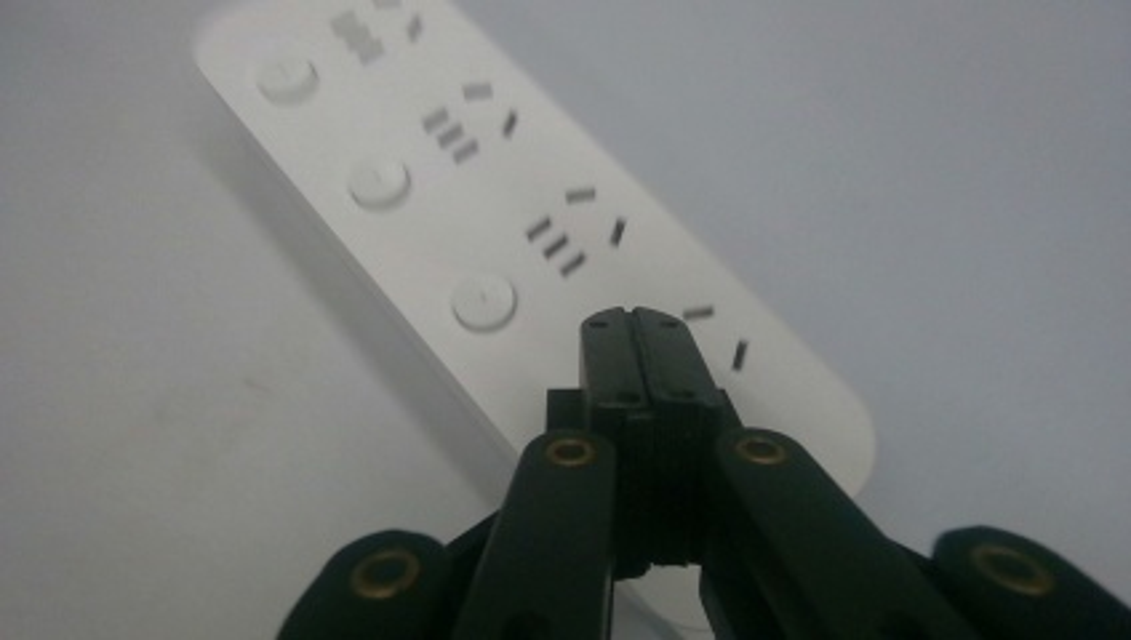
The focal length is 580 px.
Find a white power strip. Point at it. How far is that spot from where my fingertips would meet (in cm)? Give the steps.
Where the fingertips would meet: pixel (610, 353), depth ~ 11.2 cm
White power strip: pixel (497, 225), depth ~ 14.4 cm
Forward = object depth - fingertip depth = 14.4 - 11.2 = 3.2 cm
Right of the fingertips ~ -2.5 cm
Down from the fingertips ~ -3.0 cm
Straight-line distance = sqrt(forward**2 + right**2 + down**2) = sqrt(3.2**2 + (-2.5)**2 + (-3.0)**2) = 5.0 cm
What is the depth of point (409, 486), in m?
0.151
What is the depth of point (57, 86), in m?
0.186
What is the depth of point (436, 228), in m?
0.143
